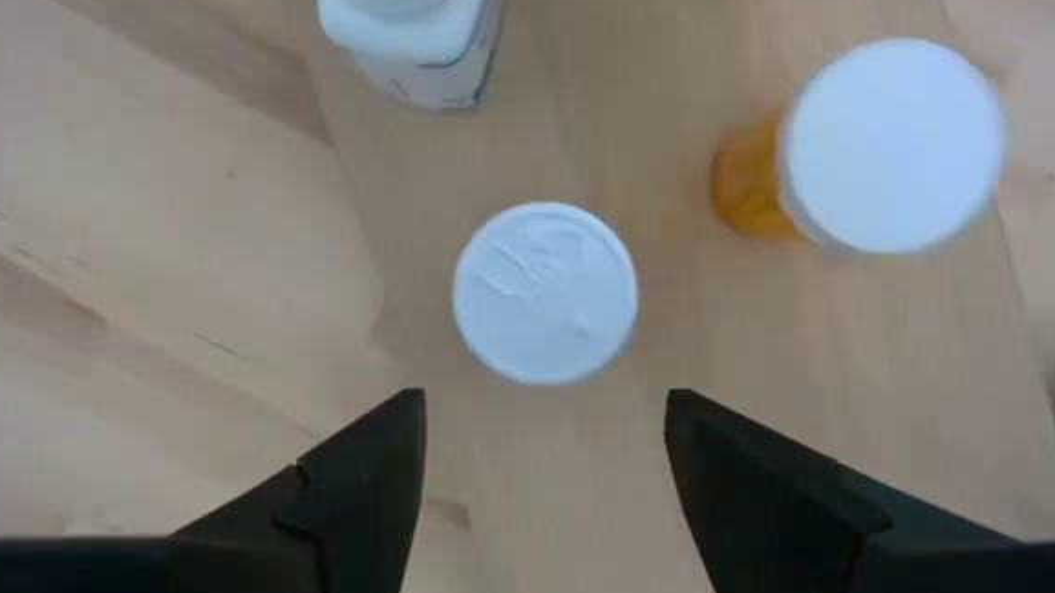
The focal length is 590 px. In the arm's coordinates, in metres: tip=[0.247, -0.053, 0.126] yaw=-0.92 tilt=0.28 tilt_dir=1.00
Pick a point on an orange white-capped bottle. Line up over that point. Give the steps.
Orange white-capped bottle: at (867, 154)
Where the gripper would land: (553, 395)
Offset right in the image: about 0.067 m
Offset up in the image: about 0.051 m
Image right, in the arm's axes = (cos(yaw), sin(yaw)) = (cos(-0.92), sin(-0.92)) = (0.606, -0.796)
Image up, in the arm's axes = (-sin(yaw), cos(yaw)) = (0.796, 0.606)
Move = offset right * image right + offset up * image up = 0.067 * (0.606, -0.796) + 0.051 * (0.796, 0.606) = (0.081, -0.022) m
Goal = tip + move = (0.247, -0.053) + (0.081, -0.022) = (0.328, -0.075) m
Distance to move = sqrt(0.081^2 + (-0.022)^2) = 0.084 m
Lined up before moving (within 0.02 m)? 0.084 >= 0.02, so no
